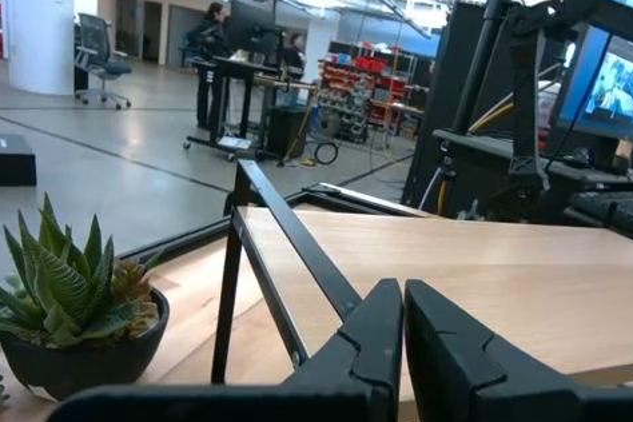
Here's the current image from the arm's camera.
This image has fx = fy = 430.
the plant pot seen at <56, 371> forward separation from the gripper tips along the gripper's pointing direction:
140mm.
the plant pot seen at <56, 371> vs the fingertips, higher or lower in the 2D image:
Lower.
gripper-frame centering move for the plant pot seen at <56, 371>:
219mm to the left, 139mm down.
